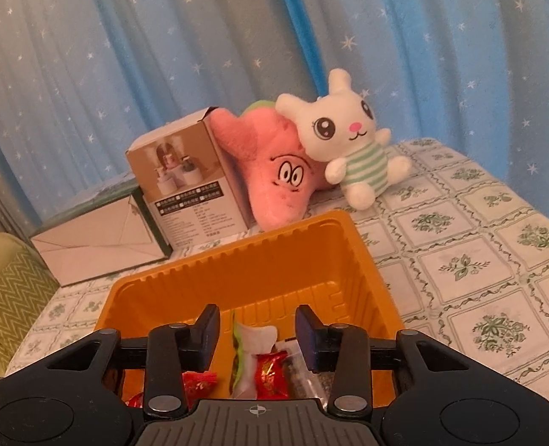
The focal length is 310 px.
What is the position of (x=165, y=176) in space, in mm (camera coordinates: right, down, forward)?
(-158, -68, 440)

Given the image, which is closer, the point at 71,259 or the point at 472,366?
the point at 472,366

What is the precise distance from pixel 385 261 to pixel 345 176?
0.441 ft

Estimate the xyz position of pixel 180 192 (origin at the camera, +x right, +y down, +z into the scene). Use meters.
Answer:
(-0.138, -0.045, 0.452)

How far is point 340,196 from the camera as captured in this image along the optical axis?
1.559 feet

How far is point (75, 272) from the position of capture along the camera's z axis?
1.638ft

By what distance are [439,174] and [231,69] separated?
465mm

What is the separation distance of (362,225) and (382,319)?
0.21m

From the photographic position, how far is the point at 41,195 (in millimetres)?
999

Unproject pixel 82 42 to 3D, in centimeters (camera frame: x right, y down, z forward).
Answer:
(-49.5, -48.7, 62.1)

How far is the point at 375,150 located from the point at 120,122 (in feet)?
2.17

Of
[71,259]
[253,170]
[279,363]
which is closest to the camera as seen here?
[279,363]

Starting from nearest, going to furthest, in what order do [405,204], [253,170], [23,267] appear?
[405,204]
[253,170]
[23,267]

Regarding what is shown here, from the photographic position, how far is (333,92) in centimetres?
41.2

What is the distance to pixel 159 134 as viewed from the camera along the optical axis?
0.43 metres

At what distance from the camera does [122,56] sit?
0.67 meters

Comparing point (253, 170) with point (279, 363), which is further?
point (253, 170)

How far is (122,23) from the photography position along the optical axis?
621 mm

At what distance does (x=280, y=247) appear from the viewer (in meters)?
0.31

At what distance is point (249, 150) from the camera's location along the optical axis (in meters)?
0.44

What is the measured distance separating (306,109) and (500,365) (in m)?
0.36

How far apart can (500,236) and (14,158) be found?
143.9cm

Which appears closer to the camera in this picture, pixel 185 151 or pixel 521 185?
pixel 185 151
